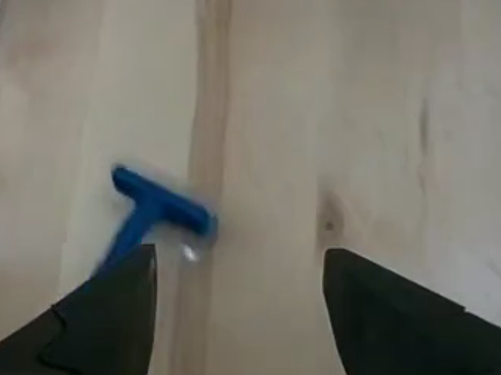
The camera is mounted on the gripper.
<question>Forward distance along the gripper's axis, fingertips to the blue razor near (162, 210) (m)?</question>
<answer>0.055 meters</answer>
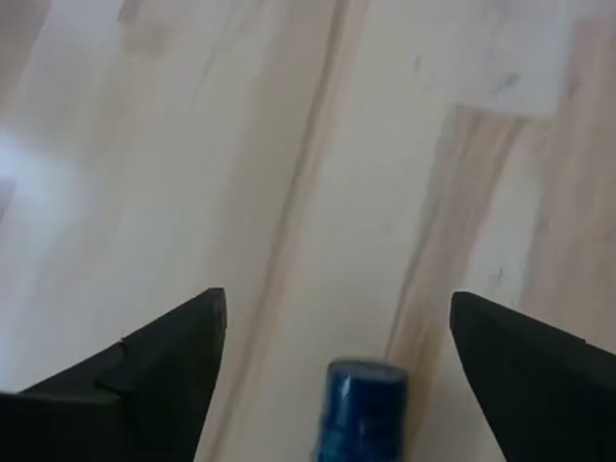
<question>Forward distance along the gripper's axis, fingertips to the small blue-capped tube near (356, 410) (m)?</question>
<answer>0.016 meters</answer>
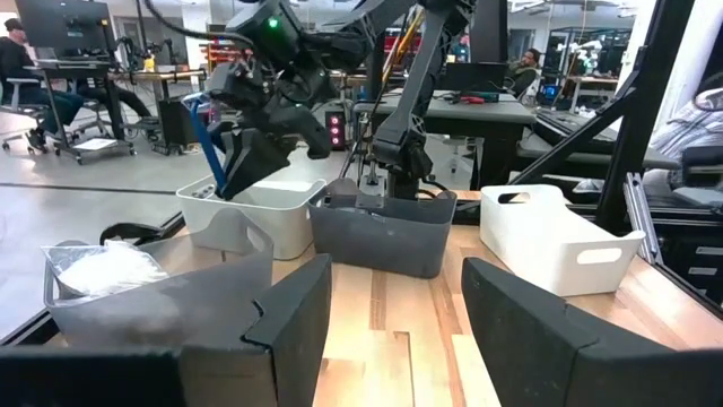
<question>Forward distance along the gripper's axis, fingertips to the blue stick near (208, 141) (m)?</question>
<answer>0.314 meters</answer>
